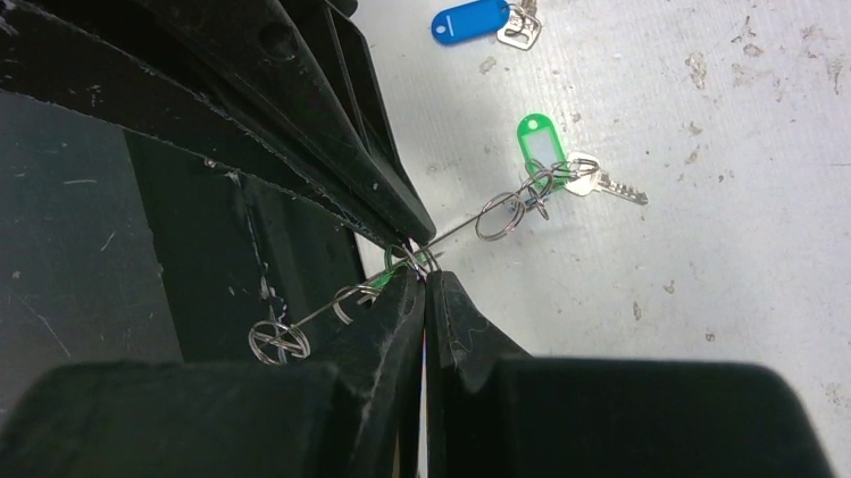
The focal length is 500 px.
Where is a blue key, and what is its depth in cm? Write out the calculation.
Pixel: (472, 19)
Edge pixels: (431, 31), (509, 9)
Size in the image = sqrt((509 - 431)^2 + (31 - 9)^2) = 81 px
Physical size: about 4.9 cm
Depth = focal length * physical size / size in the image = 500 * 4.9 / 81 = 30.2 cm
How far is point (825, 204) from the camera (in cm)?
28.2
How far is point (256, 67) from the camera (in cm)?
11.5
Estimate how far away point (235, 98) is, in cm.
12.2
